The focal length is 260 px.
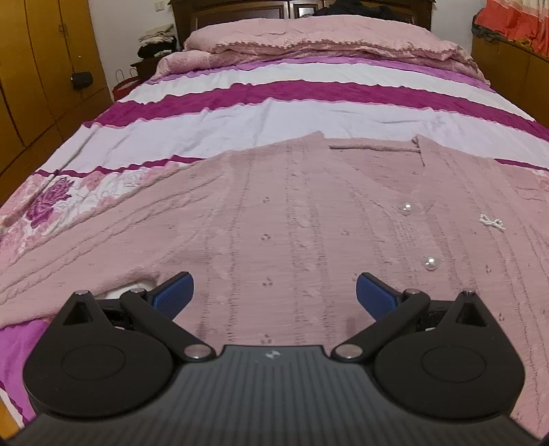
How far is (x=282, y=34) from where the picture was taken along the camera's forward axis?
37.93 inches

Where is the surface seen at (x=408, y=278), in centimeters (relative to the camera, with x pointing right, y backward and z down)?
(11.0, -18.6, 5.2)

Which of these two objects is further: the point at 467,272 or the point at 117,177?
the point at 117,177

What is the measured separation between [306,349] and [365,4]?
2174 millimetres

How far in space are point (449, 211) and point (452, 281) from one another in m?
0.09

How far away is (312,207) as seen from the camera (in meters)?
0.25

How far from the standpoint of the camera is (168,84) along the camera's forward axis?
2.600 feet

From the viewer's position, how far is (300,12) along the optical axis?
145.0 centimetres

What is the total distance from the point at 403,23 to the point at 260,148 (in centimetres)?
155.2

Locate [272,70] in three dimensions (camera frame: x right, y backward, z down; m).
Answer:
(-0.006, -0.748, -0.475)

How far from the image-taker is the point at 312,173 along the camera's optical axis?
0.29 m

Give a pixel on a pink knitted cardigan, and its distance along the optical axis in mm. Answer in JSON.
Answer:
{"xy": [292, 223], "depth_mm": 242}

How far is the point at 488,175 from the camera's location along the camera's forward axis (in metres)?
0.27

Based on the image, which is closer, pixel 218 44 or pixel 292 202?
pixel 292 202

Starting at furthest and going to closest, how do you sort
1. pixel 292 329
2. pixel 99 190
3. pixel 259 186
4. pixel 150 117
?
1. pixel 150 117
2. pixel 99 190
3. pixel 259 186
4. pixel 292 329

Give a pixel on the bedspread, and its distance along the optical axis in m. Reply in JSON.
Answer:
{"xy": [309, 113], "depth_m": 0.433}

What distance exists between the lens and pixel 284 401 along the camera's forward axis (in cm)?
4.3

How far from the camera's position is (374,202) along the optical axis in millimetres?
249

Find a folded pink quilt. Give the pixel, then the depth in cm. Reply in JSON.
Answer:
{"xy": [326, 41], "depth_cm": 86.7}

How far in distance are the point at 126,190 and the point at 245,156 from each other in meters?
0.17
